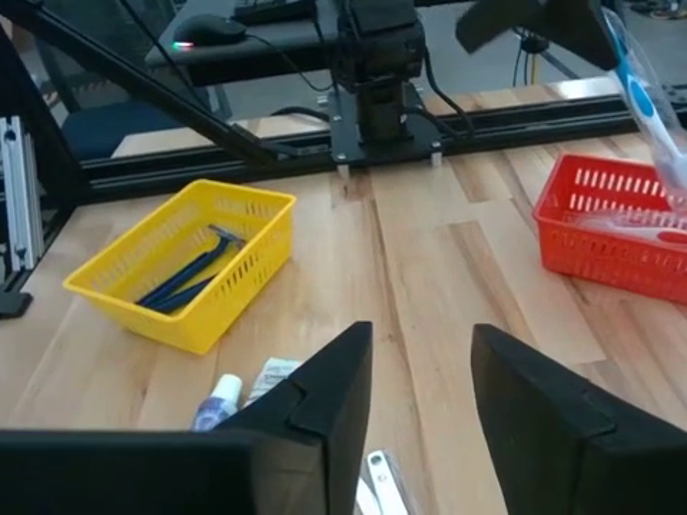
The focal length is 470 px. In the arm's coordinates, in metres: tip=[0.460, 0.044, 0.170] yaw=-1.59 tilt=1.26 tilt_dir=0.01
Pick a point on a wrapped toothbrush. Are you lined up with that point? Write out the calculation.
Wrapped toothbrush: at (649, 106)
Where the gripper would land if lowered vertically: below the picture
Error right in the picture ~ 0.168 m
Error up in the picture ~ 0.245 m
Picture right, in the arm's axes = (cos(yaw), sin(yaw)) = (cos(-1.59), sin(-1.59)) = (-0.019, -1.000)
Picture up, in the arm's axes = (-sin(yaw), cos(yaw)) = (1.000, -0.019)
Move = error right * picture right + error up * picture up = 0.168 * (-0.019, -1.000) + 0.245 * (1.000, -0.019) = (0.242, -0.173) m
New position = tip + move = (0.460, 0.044) + (0.242, -0.173) = (0.702, -0.129) m
Distance to move = sqrt(0.242**2 + (-0.173)**2) = 0.297 m
Lined up (within 0.02 m)? 0.297 >= 0.02, so no
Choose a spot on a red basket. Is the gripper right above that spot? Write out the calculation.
Red basket: at (649, 231)
Where the gripper would land if lowered vertically: below the picture
Error right in the picture ~ 0.177 m
Error up in the picture ~ 0.213 m
Picture right, in the arm's axes = (cos(yaw), sin(yaw)) = (cos(-1.59), sin(-1.59)) = (-0.019, -1.000)
Picture up, in the arm's axes = (-sin(yaw), cos(yaw)) = (1.000, -0.019)
Move = error right * picture right + error up * picture up = 0.177 * (-0.019, -1.000) + 0.213 * (1.000, -0.019) = (0.210, -0.181) m
New position = tip + move = (0.460, 0.044) + (0.210, -0.181) = (0.670, -0.137) m
Distance to move = sqrt(0.210**2 + (-0.181)**2) = 0.277 m
Lined up (within 0.02 m)? 0.277 >= 0.02, so no
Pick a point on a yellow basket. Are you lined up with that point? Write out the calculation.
Yellow basket: at (192, 265)
Where the gripper would land if lowered vertically: below the picture
Error right in the picture ~ -0.197 m
Error up in the picture ~ 0.239 m
Picture right, in the arm's axes = (cos(yaw), sin(yaw)) = (cos(-1.59), sin(-1.59)) = (-0.019, -1.000)
Picture up, in the arm's axes = (-sin(yaw), cos(yaw)) = (1.000, -0.019)
Move = error right * picture right + error up * picture up = -0.197 * (-0.019, -1.000) + 0.239 * (1.000, -0.019) = (0.243, 0.192) m
New position = tip + move = (0.460, 0.044) + (0.243, 0.192) = (0.703, 0.236) m
Distance to move = sqrt(0.243**2 + 0.192**2) = 0.310 m
Lined up (within 0.02 m)? 0.310 >= 0.02, so no
